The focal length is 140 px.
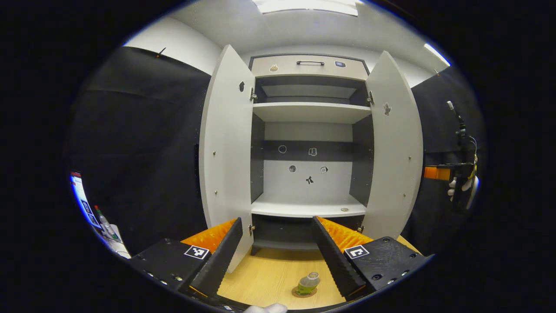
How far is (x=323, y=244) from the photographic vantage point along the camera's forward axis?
0.330 ft

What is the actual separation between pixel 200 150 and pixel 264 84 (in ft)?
1.518

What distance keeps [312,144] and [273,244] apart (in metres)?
0.565

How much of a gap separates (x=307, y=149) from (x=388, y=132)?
1.370ft

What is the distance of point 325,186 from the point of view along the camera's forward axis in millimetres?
705

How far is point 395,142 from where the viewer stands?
11.35 inches

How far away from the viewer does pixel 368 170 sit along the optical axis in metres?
0.482

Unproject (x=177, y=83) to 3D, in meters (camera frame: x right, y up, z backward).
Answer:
(-0.671, 0.560, -0.584)

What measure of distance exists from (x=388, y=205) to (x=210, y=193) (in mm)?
467

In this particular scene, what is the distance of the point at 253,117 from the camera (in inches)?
21.01

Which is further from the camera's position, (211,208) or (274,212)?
(274,212)

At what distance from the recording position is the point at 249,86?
416mm

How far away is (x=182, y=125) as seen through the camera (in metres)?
0.738

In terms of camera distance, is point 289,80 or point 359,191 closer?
point 289,80

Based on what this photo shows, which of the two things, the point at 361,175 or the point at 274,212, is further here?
the point at 361,175

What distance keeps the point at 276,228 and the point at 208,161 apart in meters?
0.571

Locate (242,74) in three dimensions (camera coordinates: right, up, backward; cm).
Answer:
(-11.9, 29.9, -34.9)

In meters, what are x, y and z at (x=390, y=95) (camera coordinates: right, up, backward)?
(0.320, 0.209, -0.269)

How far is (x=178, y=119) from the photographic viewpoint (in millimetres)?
699

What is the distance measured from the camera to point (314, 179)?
70.6 centimetres

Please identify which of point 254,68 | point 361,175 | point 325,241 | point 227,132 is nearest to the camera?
point 325,241

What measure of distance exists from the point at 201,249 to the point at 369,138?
1.971 feet

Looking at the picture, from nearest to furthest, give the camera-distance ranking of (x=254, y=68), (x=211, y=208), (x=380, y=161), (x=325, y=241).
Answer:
1. (x=325, y=241)
2. (x=211, y=208)
3. (x=380, y=161)
4. (x=254, y=68)
